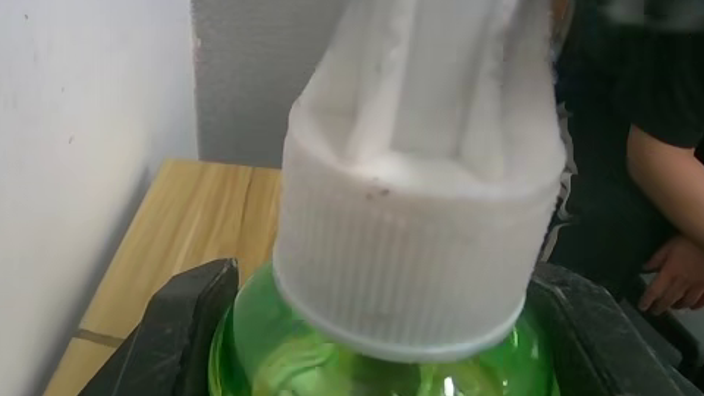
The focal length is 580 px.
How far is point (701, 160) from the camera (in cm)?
77.9
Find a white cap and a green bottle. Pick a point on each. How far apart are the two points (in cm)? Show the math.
White cap: pixel (424, 153), depth ≈ 5.3 cm
Green bottle: pixel (392, 204), depth ≈ 5.3 cm
Gap in the image plane ≈ 0.6 cm
Depth gap = 5.3 − 5.3 = 0.0 cm
Distance = √(gap in the image plane² + depth gap²) = √(0.6² + 0.0²) = 0.6 cm
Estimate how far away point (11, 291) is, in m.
0.33
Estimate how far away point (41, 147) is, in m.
0.35
